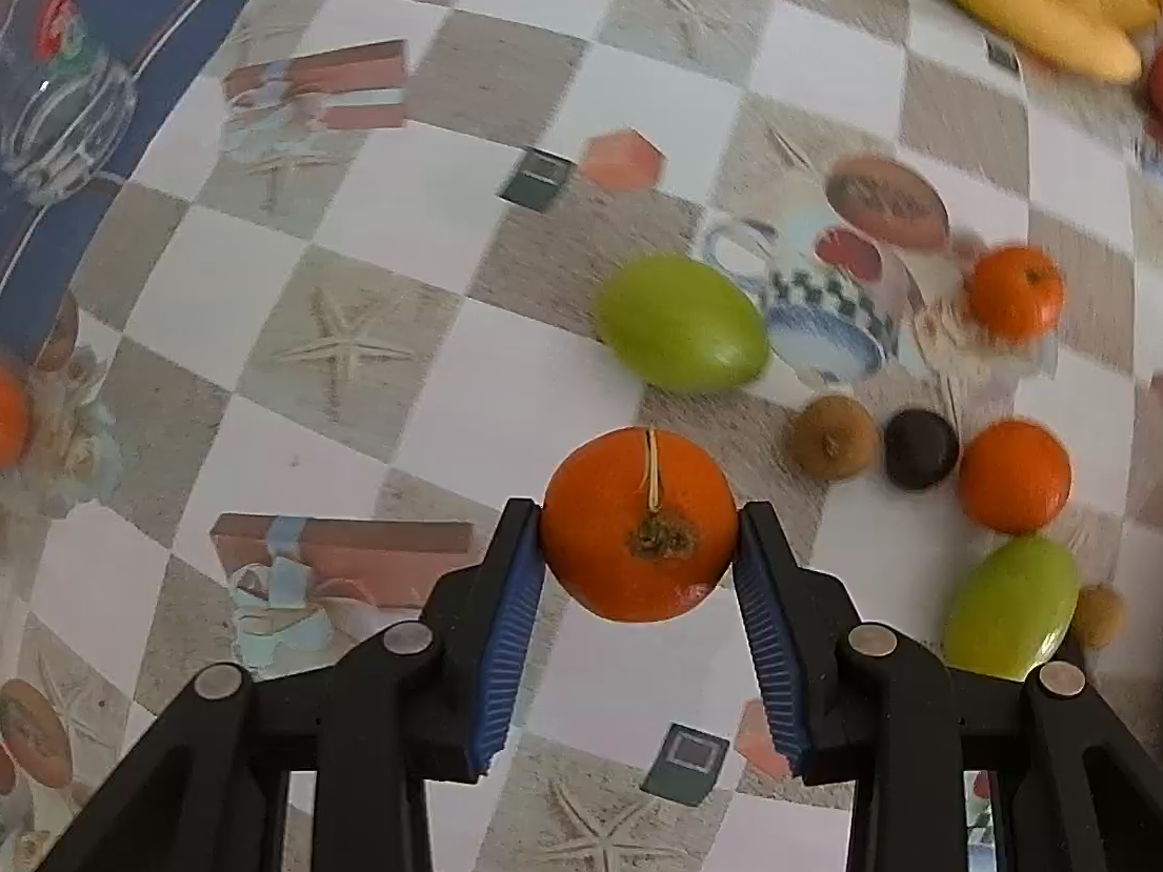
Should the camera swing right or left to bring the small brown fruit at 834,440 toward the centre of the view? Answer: Right
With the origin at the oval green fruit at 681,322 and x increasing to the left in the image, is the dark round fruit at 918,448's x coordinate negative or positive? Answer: Negative
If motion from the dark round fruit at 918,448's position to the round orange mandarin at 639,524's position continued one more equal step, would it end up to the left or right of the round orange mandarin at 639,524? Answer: Left
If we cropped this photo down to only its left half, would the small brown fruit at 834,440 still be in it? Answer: No
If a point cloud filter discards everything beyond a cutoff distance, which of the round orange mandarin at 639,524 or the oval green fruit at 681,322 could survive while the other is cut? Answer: The round orange mandarin
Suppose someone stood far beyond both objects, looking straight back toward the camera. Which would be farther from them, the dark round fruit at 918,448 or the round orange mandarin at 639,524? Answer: The round orange mandarin
